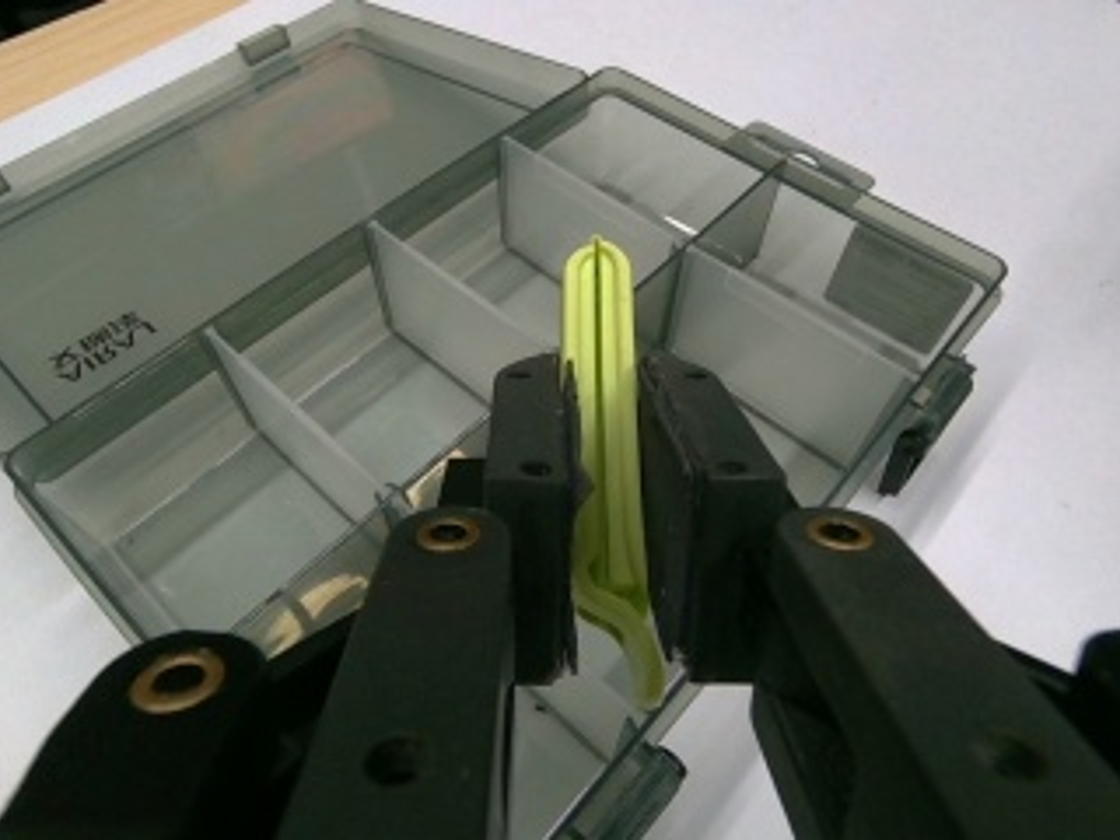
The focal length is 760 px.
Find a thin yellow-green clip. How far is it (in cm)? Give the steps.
Position in the image: (596, 348)
Edges: (586, 247), (618, 637)
Size in the image = sqrt((618 - 586)^2 + (637 - 247)^2) = 391 px
Actual size: about 5.0 cm
Depth = focal length * actual size / size in the image = 760 * 5.0 / 391 = 9.7 cm
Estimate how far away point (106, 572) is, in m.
0.17
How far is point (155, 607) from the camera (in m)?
0.17
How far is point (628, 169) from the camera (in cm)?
24.6
